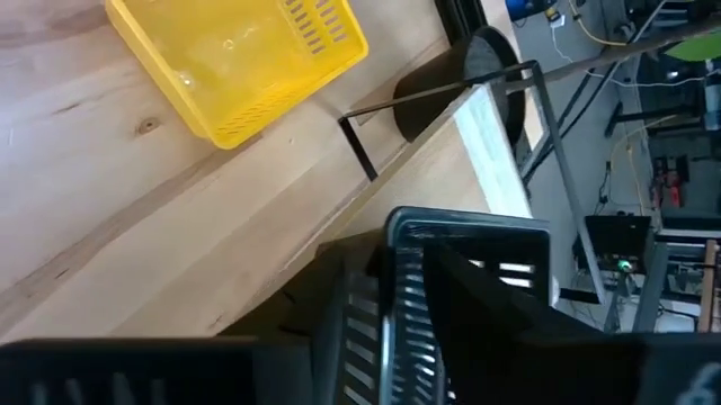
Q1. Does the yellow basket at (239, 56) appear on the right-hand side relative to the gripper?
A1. no

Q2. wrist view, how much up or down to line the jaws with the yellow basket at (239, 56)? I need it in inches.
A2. 2.4 inches up

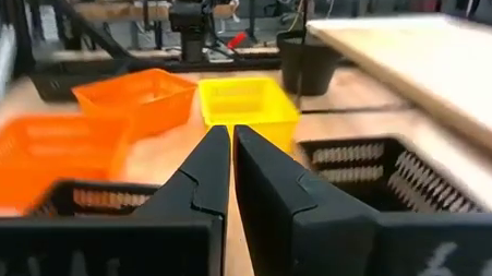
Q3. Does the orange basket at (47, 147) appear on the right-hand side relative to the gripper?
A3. no

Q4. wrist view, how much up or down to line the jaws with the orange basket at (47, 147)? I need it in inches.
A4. 6.7 inches down

